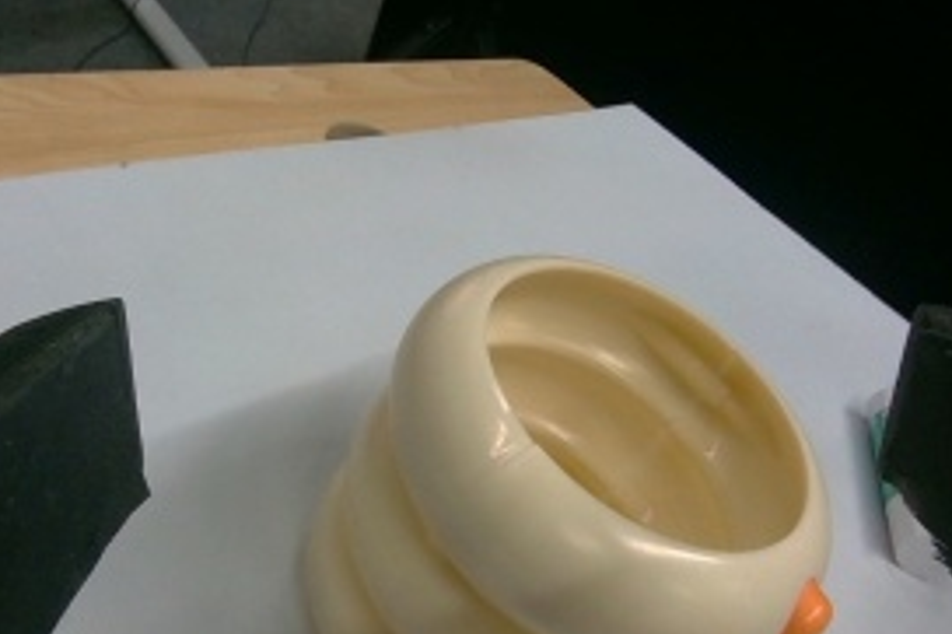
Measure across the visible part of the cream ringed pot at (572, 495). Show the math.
Real span ≈ 11.9 cm
Opposite edges: (330, 488), (824, 488)
Span in the image = 824 - 330 = 494 px
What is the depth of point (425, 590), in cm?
15.3
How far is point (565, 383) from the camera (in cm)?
21.1
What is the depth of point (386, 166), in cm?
38.2
